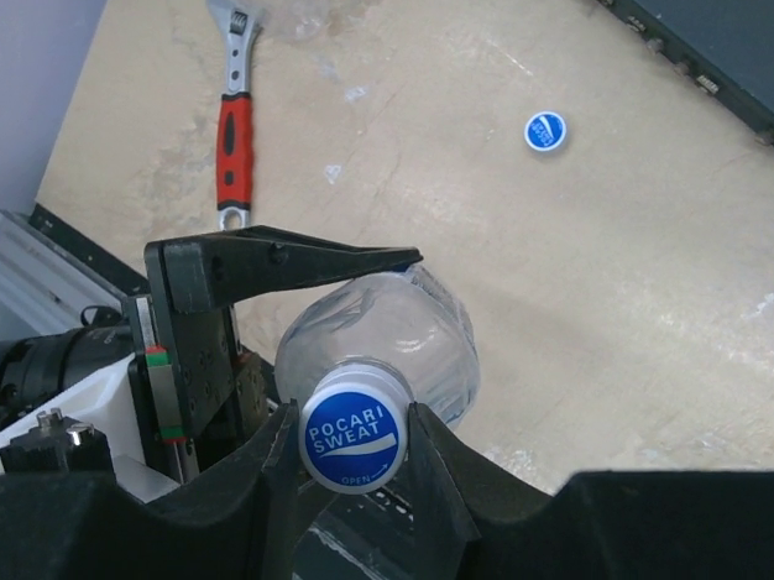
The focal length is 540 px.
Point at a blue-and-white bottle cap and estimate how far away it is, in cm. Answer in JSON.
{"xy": [352, 416], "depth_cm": 12.9}
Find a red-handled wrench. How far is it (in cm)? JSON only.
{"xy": [236, 20], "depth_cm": 49.6}
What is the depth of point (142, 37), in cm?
55.5
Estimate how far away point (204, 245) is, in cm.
15.5
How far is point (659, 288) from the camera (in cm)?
37.4
